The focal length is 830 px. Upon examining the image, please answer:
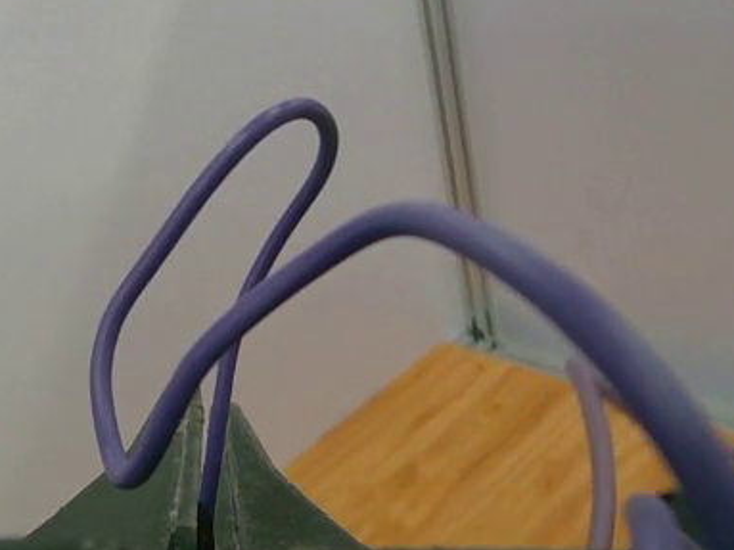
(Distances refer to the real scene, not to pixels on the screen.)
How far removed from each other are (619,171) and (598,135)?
0.048m

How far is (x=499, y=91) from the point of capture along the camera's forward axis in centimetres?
106.0

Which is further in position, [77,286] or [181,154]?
[181,154]

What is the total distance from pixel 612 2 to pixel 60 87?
57.0 cm

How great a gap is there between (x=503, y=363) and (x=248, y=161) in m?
0.467

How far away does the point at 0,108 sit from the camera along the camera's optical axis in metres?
0.678

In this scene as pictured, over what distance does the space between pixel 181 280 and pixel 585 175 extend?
1.625 ft

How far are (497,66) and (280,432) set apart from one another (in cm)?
51.3

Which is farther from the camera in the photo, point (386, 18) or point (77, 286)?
point (386, 18)

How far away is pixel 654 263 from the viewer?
103.9 cm

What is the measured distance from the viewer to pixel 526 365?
1191 millimetres

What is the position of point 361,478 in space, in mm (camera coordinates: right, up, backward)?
(-10, -243, -996)

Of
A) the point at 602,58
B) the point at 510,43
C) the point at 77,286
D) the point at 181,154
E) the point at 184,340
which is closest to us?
the point at 77,286

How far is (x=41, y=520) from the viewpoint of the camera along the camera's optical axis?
2.590ft

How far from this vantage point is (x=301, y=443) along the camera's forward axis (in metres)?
1.052

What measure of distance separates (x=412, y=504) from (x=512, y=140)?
46.2 centimetres

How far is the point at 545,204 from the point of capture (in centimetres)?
109.8

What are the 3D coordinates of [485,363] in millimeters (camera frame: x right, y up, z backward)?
(153, -120, -1161)

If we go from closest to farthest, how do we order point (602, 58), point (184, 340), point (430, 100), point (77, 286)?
point (77, 286) < point (184, 340) < point (602, 58) < point (430, 100)

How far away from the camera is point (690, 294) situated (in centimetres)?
102.5

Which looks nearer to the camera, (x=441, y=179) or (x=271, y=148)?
(x=271, y=148)

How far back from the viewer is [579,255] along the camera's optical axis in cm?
110.1

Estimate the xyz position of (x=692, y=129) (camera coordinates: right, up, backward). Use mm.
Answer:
(326, 148, -930)
